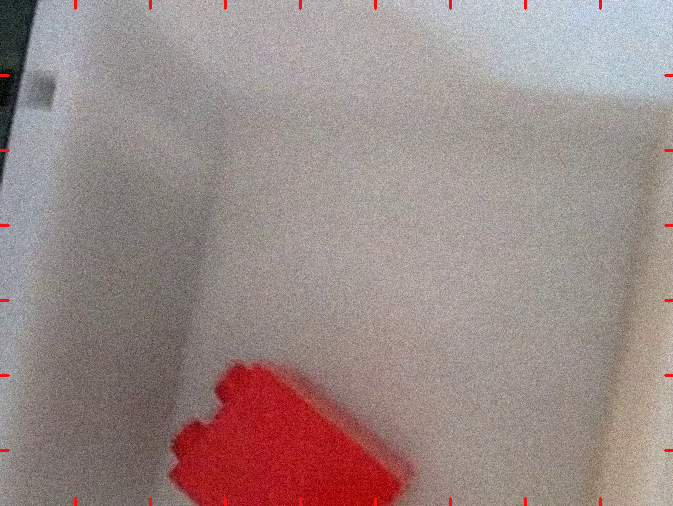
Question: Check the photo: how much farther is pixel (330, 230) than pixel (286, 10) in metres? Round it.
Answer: It's 0.05 meters farther away.

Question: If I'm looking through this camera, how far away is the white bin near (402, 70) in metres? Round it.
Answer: That's 0.19 meters.

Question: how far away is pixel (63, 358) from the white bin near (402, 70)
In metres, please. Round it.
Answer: Straight line: 0.09 meters.

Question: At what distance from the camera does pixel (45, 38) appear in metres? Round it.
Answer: It's 0.16 meters away.

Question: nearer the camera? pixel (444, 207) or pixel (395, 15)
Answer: Pixel (395, 15) is closest.

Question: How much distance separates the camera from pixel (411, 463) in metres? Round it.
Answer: The camera is 0.21 meters from pixel (411, 463).

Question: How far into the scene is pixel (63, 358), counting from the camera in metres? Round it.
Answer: The depth is 0.17 meters.

